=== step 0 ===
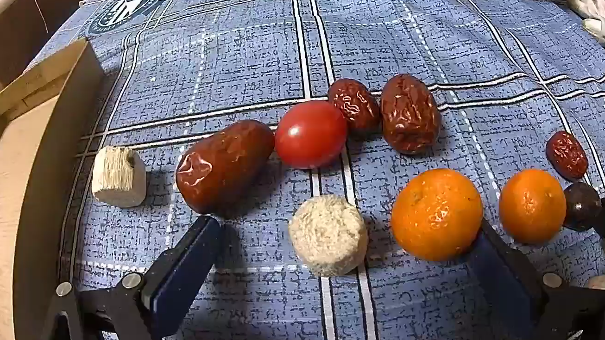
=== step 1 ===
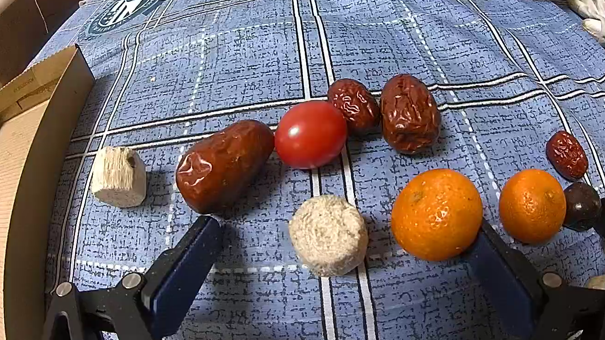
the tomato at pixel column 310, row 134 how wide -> Around 3.1 centimetres
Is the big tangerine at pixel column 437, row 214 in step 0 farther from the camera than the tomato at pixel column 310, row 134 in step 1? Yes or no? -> No
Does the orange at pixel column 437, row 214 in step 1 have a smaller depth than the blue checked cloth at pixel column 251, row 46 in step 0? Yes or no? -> Yes
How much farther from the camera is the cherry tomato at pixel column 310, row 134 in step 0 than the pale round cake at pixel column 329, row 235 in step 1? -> 3.1 centimetres
